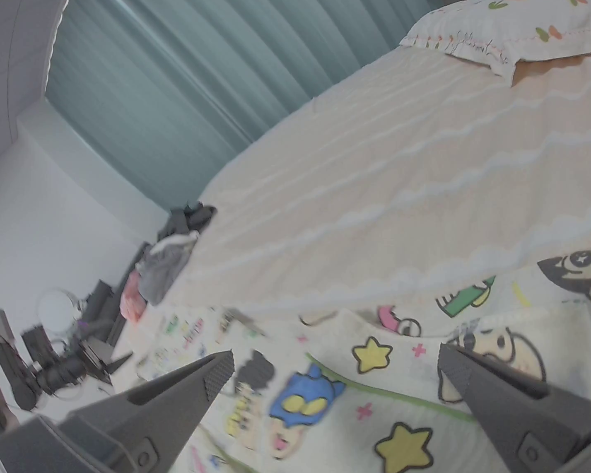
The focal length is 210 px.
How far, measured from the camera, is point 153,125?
162.7cm

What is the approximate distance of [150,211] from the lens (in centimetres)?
239.8

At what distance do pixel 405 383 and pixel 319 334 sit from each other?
0.237ft

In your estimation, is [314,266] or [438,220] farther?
[314,266]

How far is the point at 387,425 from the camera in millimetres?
72

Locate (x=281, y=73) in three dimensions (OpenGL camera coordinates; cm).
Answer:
(-12.2, 103.5, -119.9)

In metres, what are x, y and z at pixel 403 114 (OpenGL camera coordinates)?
(0.152, 0.183, -0.267)

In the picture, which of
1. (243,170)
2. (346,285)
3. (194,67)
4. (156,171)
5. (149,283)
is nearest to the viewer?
(346,285)

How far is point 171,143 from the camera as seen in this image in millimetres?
1738

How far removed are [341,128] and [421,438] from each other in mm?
460

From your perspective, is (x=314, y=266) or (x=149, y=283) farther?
(x=149, y=283)

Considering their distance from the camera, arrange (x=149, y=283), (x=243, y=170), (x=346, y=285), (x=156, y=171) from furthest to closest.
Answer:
1. (x=156, y=171)
2. (x=243, y=170)
3. (x=149, y=283)
4. (x=346, y=285)

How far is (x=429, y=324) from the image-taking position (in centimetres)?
9.6

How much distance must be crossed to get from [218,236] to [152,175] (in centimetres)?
220.0

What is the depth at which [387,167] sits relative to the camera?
0.705 ft

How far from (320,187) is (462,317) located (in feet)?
0.779

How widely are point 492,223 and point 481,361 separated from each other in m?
0.096

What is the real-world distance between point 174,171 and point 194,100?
78.8cm

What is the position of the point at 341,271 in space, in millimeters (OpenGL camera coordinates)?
(38, -29, -174)

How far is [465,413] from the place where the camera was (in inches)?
2.18

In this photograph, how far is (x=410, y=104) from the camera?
10.79 inches

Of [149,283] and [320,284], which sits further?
[149,283]

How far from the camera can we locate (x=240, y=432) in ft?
0.375
